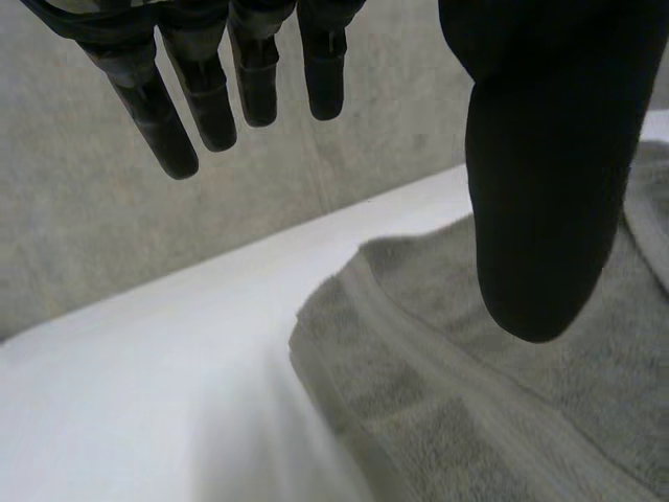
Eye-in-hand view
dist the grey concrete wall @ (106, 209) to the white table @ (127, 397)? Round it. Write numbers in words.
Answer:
Thirty-eight centimetres.
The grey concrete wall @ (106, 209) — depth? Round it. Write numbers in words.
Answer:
Sixty-four centimetres.
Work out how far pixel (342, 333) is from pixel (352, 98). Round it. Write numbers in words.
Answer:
Fifty-three centimetres.
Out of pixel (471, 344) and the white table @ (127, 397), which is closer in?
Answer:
Pixel (471, 344).
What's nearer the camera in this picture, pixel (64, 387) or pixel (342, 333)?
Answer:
Pixel (342, 333).
